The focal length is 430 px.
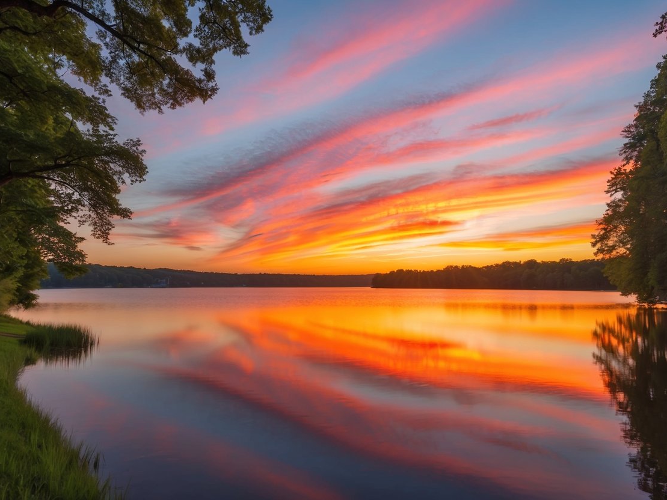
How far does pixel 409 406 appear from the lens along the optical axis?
48.3 ft

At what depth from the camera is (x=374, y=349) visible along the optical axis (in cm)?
2820

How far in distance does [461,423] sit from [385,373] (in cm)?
776

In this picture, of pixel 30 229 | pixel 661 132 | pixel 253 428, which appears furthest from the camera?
pixel 661 132

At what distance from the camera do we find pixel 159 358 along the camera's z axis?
25769 millimetres

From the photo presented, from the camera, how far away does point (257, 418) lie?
13.7 m

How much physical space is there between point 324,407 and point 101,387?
9648mm

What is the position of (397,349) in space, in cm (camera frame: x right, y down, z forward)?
(419, 646, 2810)

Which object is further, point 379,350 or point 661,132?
point 661,132

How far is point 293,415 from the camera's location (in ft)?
45.9

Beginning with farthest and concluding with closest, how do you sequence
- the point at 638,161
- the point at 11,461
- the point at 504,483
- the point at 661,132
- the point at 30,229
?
1. the point at 638,161
2. the point at 661,132
3. the point at 30,229
4. the point at 504,483
5. the point at 11,461

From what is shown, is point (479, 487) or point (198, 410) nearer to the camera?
point (479, 487)

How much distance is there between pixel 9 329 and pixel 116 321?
2261cm

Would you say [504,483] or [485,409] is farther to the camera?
[485,409]

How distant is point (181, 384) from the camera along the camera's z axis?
61.9 feet

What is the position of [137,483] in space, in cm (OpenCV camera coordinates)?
(-402, 480, 903)

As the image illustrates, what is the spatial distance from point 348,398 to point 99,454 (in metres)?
8.36

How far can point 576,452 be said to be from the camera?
1041cm

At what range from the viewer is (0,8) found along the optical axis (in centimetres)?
812

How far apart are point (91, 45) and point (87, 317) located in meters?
55.0

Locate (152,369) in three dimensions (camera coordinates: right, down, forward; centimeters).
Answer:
(-915, 608, 2224)

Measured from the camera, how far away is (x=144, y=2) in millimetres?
9681

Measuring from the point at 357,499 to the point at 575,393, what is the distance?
11.5 m
